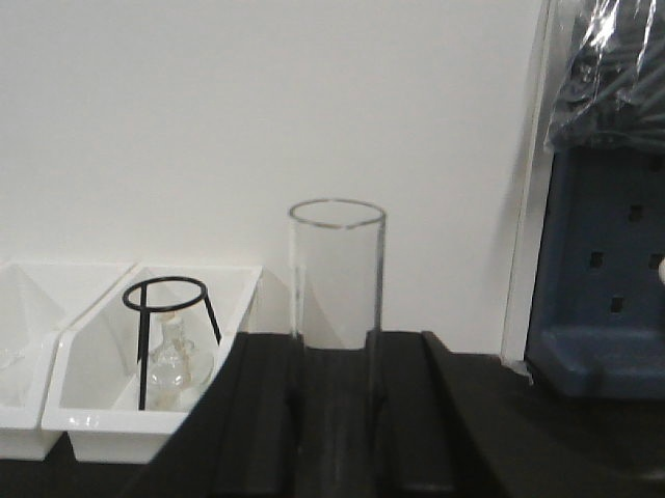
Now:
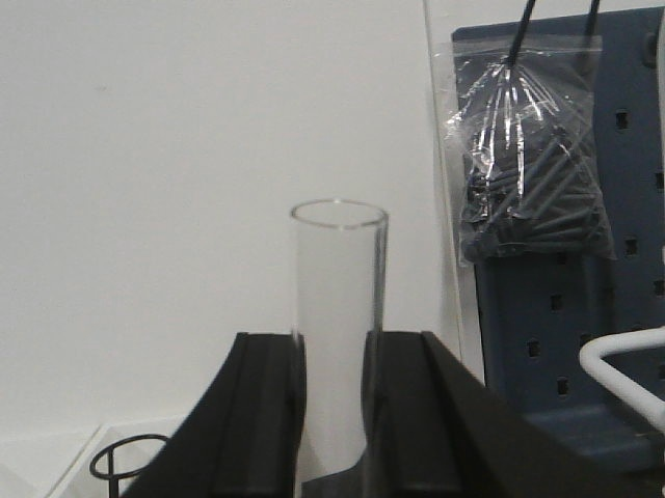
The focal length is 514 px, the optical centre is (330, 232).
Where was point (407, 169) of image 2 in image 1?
[501, 35]
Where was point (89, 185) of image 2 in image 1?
[141, 0]
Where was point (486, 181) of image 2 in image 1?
[600, 52]
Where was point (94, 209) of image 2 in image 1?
[144, 29]
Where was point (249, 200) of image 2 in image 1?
[315, 46]
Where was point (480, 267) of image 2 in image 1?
[562, 158]
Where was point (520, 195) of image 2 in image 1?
[635, 76]
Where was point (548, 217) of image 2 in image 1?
[658, 109]
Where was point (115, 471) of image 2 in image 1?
[148, 304]
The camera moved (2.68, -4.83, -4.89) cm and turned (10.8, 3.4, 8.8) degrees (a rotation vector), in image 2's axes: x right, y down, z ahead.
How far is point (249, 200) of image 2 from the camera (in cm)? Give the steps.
In image 1: (315, 46)
Lens distortion: small
Corrected for the turn = (315, 46) rotated by (-10.8, -3.4, -8.8) degrees = (266, 155)
Parallax in y = 155 - 200 = -45 px
Pixels from centre = 155 - 232 = -77 px
Depth = (focal length * move down - pixels from centre * move ahead) / parallax = (514 * (-4.83) - (-77) * (-4.89)) / (-45) = (-2482.62 - 376.53) / (-45) = -2859.15 / (-45) = 63.5 cm
